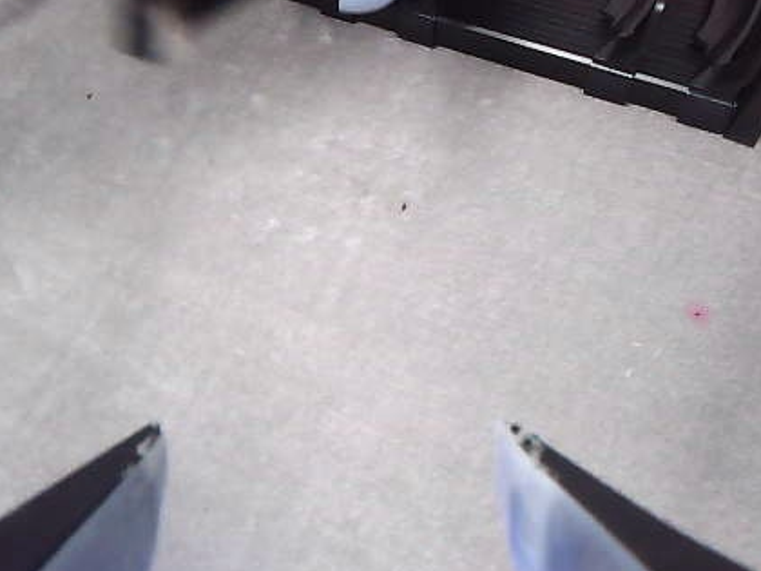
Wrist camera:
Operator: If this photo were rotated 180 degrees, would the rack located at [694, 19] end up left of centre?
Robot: Yes
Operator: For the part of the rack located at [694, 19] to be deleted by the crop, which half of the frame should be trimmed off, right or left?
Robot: Right
